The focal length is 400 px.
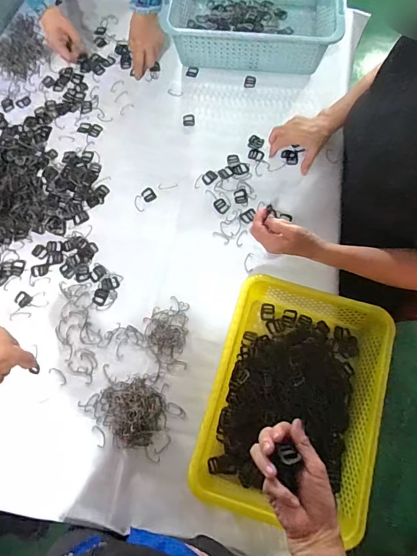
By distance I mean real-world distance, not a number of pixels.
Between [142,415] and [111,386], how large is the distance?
8.3 cm

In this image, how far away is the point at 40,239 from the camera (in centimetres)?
80.8

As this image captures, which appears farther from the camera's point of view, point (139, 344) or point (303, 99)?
point (303, 99)

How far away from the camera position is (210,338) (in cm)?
73.5

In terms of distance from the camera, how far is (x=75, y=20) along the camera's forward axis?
1050mm

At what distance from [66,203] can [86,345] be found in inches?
12.06

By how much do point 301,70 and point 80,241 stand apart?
25.51 inches

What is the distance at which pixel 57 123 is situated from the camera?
0.914 m

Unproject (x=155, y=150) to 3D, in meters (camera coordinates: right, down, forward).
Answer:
(-0.118, -0.284, 0.876)

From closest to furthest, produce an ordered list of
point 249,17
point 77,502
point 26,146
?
point 77,502, point 26,146, point 249,17

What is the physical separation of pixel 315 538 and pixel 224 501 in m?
0.179

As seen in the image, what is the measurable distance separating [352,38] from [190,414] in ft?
3.279

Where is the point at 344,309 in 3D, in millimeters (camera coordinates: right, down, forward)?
(240, 55, 702)

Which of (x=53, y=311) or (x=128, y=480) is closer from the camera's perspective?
(x=128, y=480)

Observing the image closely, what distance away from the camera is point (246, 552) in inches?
24.55

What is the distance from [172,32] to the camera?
86.2 cm

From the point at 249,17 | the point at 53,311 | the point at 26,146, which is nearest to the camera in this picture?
the point at 53,311

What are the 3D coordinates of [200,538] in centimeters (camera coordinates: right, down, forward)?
(-1.1, 38.6, 59.7)

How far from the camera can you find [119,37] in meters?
1.011

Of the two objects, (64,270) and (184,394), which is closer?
(184,394)

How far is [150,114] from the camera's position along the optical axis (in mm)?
916

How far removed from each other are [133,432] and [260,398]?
0.220m

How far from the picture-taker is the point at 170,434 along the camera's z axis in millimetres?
688
